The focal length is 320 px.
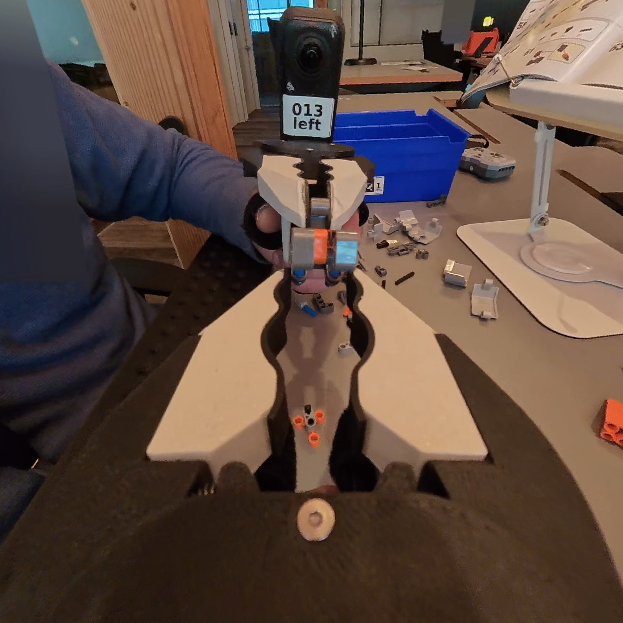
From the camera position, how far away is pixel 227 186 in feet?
1.199

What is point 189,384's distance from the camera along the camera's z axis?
0.078 metres

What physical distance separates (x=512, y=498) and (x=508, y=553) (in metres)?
0.012

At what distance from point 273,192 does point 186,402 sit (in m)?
0.122

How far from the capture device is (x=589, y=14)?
27.1cm

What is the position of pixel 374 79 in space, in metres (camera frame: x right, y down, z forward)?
(0.334, -1.227, 1.613)

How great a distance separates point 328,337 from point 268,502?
0.255 meters

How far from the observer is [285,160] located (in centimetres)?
20.2

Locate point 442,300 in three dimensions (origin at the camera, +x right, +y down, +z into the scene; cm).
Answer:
(14.2, -1.3, 33.6)

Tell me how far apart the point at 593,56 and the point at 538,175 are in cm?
12.0

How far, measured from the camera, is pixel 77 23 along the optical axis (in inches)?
96.04

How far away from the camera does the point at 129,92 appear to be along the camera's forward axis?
2.100 feet

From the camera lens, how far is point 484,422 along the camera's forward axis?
2.71 inches

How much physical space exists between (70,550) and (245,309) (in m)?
0.067

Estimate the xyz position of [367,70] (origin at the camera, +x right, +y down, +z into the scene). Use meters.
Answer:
(0.343, -1.470, 1.863)

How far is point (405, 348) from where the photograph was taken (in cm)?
8.8

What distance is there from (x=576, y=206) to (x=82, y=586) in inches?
25.85

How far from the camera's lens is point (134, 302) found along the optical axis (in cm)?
35.9
